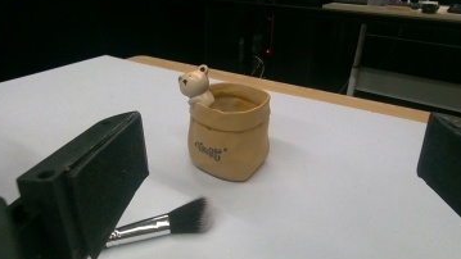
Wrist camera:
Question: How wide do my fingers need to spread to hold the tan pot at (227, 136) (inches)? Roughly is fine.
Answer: 3 in.

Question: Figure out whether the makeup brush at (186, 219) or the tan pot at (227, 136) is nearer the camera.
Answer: The makeup brush.

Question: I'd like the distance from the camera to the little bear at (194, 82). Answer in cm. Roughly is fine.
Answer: 25 cm.

